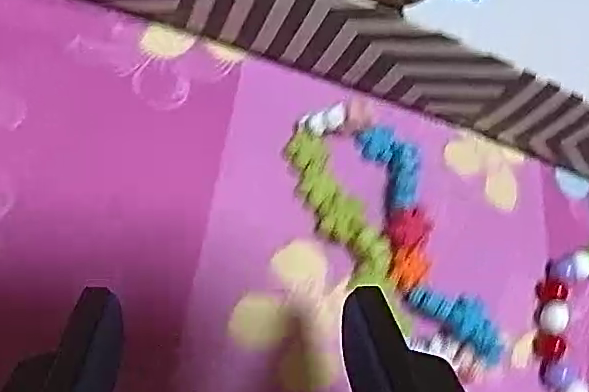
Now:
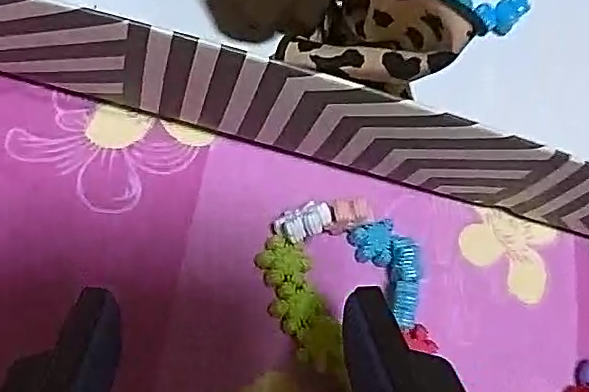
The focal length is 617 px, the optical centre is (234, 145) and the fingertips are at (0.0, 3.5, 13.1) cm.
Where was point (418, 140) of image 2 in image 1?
[415, 57]
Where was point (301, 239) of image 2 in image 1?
[321, 133]
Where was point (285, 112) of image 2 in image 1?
[310, 30]
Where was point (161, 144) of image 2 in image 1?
[203, 57]
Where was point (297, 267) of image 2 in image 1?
[318, 154]
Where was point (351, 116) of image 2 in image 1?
[363, 33]
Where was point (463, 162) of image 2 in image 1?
[450, 79]
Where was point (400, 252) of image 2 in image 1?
[399, 151]
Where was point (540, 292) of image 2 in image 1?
[513, 202]
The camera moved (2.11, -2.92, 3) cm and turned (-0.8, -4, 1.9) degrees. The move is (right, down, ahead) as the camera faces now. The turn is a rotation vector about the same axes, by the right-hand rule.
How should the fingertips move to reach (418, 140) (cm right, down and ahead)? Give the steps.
In image 1: (415, 57)
Lens distortion: small
Without the rotation = (415, 57) rotated by (0.8, 4, -1.9) degrees = (460, 39)
Parallax in y = 39 − 140 = -101 px
Pixels from centre = 39 − 145 = -106 px
Depth = (focal length × move down − pixels from centre × move ahead) / parallax = (617 × (-2.92) − (-106) × 3) / (-101) = (-1801.64 − (-318)) / (-101) = -1483.64 / (-101) = 14.7 cm
Right of the camera = (x − centre x) × depth / focal length = (418 − 234) × 14.7 / 617 = 4.4 cm
Down from the camera = (y − centre y) × depth / focal length = (140 − 145) × 14.7 / 617 = -0.1 cm
Offset = (right, down, depth) − fingertips = (4.4, -0.1, 14.7) − (0.0, 3.5, 13.1) = (4.4, -3.6, 1.6) cm
Would closing now pinch that exact spot? no
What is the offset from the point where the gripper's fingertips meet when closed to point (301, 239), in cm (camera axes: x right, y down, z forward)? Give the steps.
In image 1: (321, 133)
Lens distortion: small
Without the rotation = (321, 133) rotated by (0.8, 4, -1.9) degrees = (365, 121)
Parallax in y = 121 − 239 = -118 px
Pixels from centre = 121 − 145 = -24 px
Depth = (focal length × move down − pixels from centre × move ahead) / parallax = (617 × (-2.92) − (-24) × 3) / (-118) = (-1801.64 − (-72)) / (-118) = -1729.64 / (-118) = 14.7 cm
Right of the camera = (x − centre x) × depth / focal length = (301 − 234) × 14.7 / 617 = 1.6 cm
Down from the camera = (y − centre y) × depth / focal length = (239 − 145) × 14.7 / 617 = 2.2 cm
Offset = (right, down, depth) − fingertips = (1.6, 2.2, 14.7) − (0.0, 3.5, 13.1) = (1.6, -1.3, 1.6) cm
Would closing now pinch that exact spot? no
